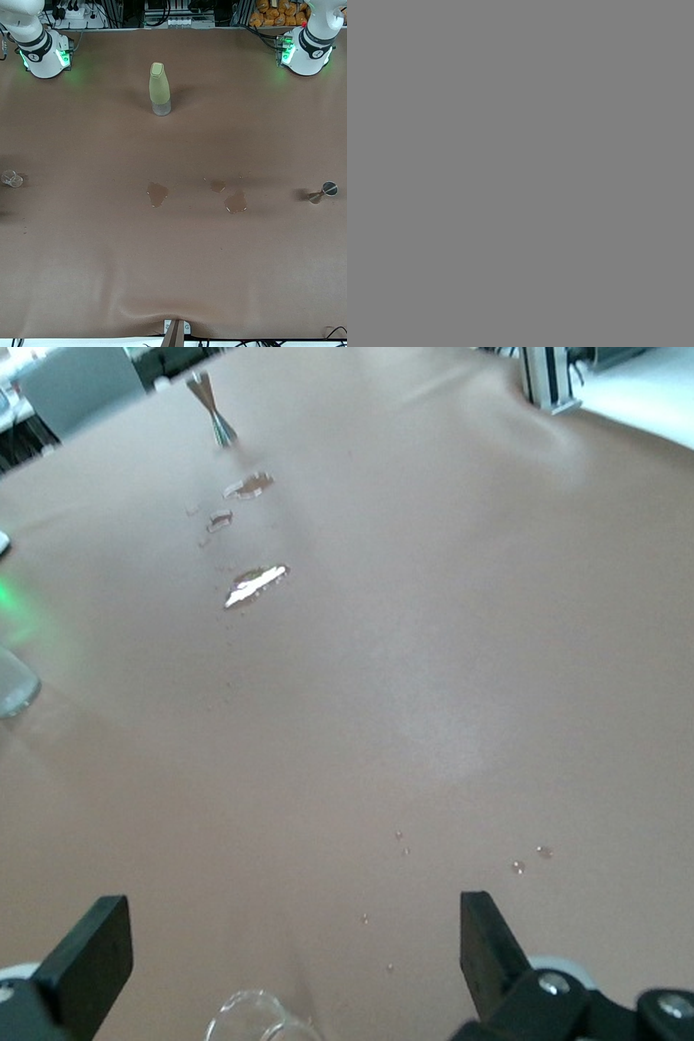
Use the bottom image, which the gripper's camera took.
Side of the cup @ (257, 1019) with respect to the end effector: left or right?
left

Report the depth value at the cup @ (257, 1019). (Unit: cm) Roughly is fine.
34

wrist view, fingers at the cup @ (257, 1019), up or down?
down

